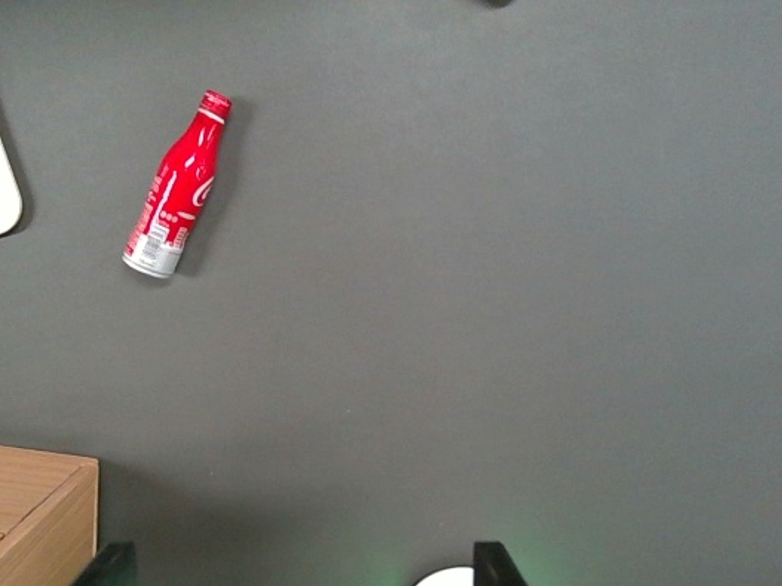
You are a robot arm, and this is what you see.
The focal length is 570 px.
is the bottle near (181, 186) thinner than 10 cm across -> Yes
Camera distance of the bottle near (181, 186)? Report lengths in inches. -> 22.0 in
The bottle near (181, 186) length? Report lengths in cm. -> 18.8 cm
